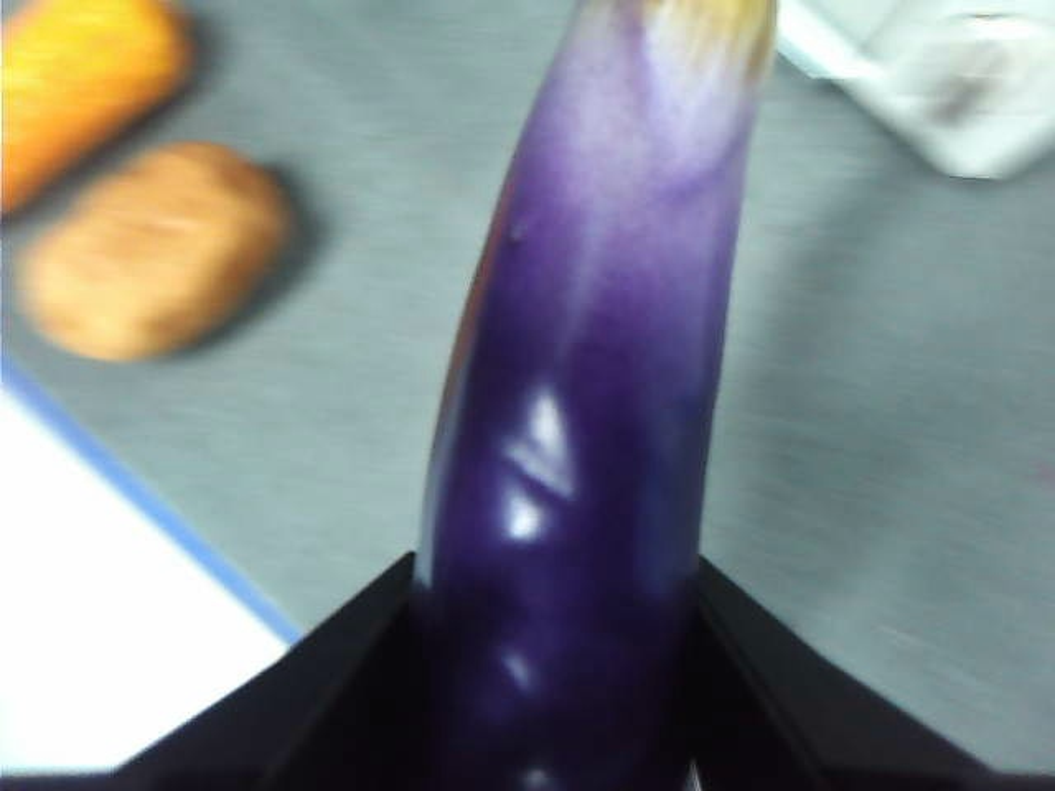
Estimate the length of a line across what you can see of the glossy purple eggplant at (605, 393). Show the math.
True size ~ 3.2 cm
Opposite edges: (448, 372), (713, 409)
Apparent size = sqrt((713 - 448)**2 + (409 - 372)**2) = 268 px
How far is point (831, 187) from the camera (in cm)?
32.2
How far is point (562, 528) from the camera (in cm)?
7.8
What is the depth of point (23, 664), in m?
0.288
